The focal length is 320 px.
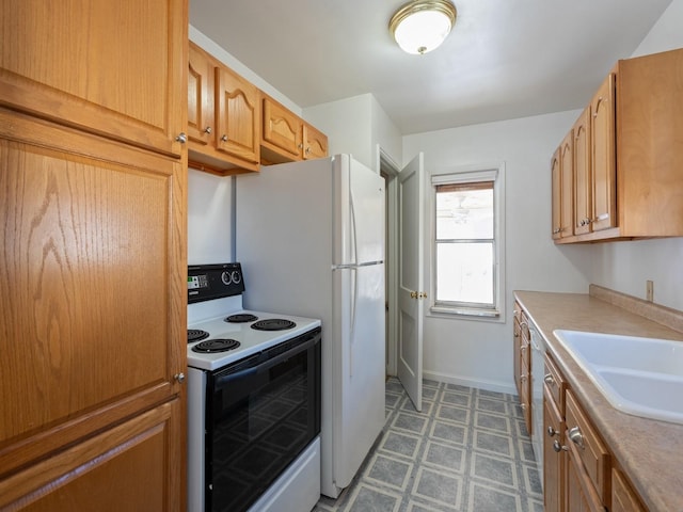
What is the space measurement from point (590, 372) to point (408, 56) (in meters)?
1.88

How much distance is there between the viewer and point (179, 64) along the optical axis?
1028 mm

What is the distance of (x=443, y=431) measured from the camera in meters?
2.28

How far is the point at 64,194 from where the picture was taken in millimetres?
741

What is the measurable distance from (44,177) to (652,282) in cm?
265

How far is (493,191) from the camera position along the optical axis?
3.00 m

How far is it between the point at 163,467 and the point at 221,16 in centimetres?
198

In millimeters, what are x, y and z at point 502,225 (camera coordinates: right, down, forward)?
(1485, -281, 2918)

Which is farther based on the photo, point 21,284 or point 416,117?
point 416,117

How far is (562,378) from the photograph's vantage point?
1.12 metres

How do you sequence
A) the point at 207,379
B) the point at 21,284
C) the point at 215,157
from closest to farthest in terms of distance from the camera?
the point at 21,284 → the point at 207,379 → the point at 215,157

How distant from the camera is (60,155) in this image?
74cm

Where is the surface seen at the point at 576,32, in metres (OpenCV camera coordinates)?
(1.28, -1.22, 1.72)

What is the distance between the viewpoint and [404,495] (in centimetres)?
169

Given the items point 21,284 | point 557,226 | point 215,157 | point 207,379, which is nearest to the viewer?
point 21,284

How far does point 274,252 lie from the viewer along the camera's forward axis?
180 cm

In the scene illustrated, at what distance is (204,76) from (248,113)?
0.29m

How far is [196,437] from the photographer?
1064 millimetres

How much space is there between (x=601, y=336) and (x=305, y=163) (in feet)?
5.36

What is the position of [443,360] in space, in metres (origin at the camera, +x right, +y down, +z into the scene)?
(1.02, 1.04, 3.15)

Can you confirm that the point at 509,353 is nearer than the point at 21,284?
No

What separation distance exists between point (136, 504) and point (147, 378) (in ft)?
1.12

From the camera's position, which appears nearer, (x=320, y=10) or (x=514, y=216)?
(x=320, y=10)
